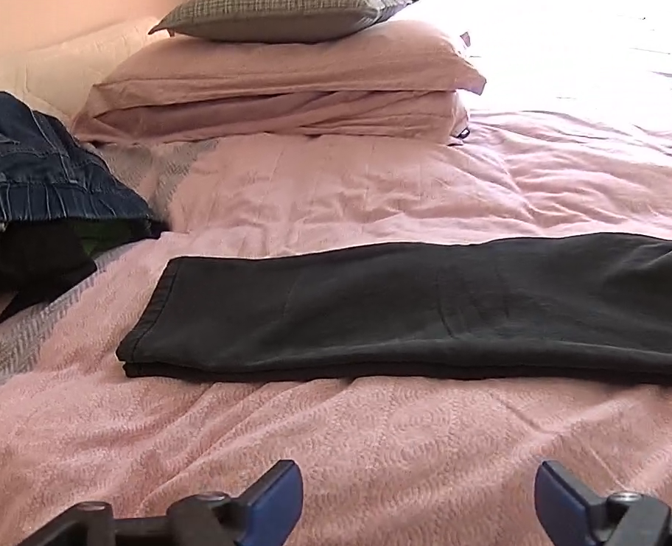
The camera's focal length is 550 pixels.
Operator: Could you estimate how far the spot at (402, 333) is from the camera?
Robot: about 377 millimeters
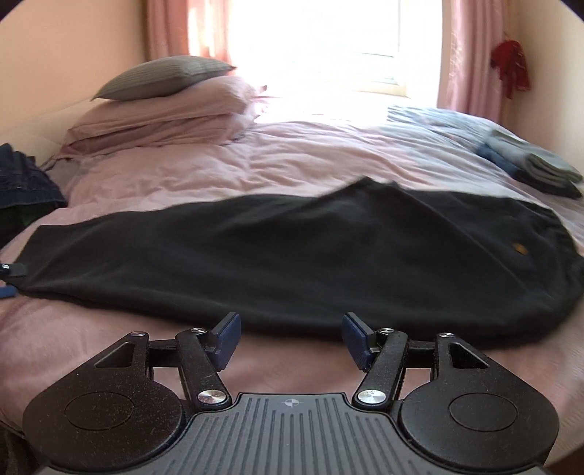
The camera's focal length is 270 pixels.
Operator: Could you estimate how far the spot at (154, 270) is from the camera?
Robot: about 216 millimeters
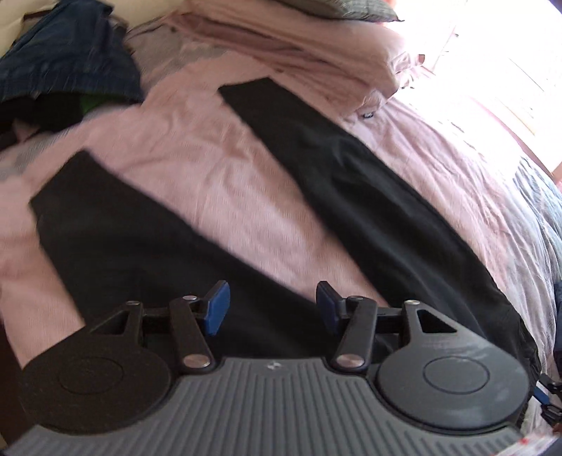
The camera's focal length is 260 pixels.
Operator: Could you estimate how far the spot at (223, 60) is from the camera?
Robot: about 579 millimeters
